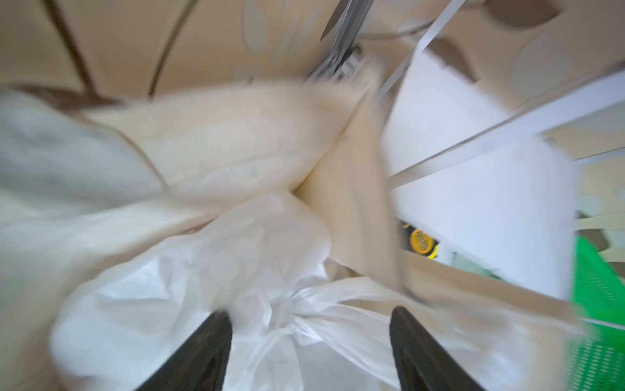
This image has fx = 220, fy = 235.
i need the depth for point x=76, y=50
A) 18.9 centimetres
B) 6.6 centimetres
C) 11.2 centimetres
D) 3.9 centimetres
C)
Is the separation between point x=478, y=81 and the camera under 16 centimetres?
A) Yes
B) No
B)
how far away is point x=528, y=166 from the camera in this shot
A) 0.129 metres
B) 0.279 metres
B)
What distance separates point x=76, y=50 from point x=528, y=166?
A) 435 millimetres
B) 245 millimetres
A)
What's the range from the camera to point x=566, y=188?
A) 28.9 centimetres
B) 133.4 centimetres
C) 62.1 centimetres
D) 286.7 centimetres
A)
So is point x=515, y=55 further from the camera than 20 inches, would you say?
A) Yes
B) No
B)
